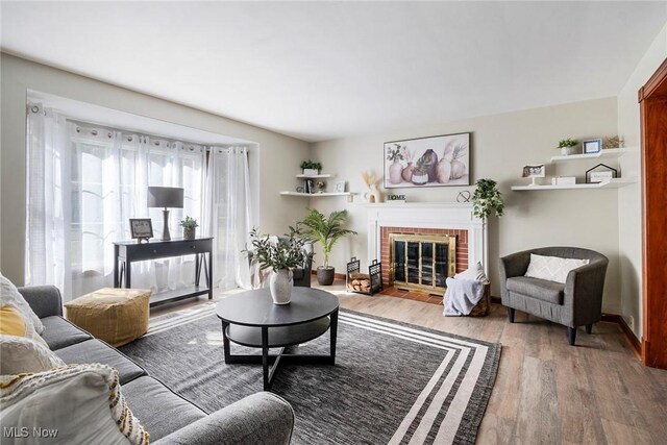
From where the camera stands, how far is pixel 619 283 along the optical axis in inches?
128

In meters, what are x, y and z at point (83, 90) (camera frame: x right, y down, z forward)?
(-2.30, -1.22, 2.82)

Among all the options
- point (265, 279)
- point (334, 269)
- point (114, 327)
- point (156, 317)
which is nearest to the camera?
point (114, 327)

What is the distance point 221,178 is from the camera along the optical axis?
4.67 meters

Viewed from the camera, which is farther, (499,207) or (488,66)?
(499,207)

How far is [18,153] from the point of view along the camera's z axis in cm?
252

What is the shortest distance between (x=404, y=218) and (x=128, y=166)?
373cm

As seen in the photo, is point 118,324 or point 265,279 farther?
point 265,279

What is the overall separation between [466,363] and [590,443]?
2.81 feet

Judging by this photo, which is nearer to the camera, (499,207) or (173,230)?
(499,207)

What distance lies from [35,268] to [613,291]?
5.83m

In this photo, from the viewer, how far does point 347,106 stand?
3.62 m

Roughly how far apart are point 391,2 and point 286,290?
203cm

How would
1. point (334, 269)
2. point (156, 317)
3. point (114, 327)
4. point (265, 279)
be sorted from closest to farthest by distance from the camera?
point (114, 327), point (156, 317), point (265, 279), point (334, 269)

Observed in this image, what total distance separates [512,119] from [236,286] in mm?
4493

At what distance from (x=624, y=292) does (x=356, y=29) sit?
3.53m

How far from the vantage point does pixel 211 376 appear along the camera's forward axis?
2.18m

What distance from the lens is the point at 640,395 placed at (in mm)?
1952

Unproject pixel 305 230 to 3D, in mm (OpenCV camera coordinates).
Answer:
(-494, 149, 5477)

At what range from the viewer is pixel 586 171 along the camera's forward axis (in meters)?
3.41

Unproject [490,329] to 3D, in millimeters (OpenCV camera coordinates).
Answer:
(1561, 1068, 3045)

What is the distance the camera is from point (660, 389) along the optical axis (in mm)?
2014

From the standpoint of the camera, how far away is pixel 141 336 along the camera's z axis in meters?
2.81
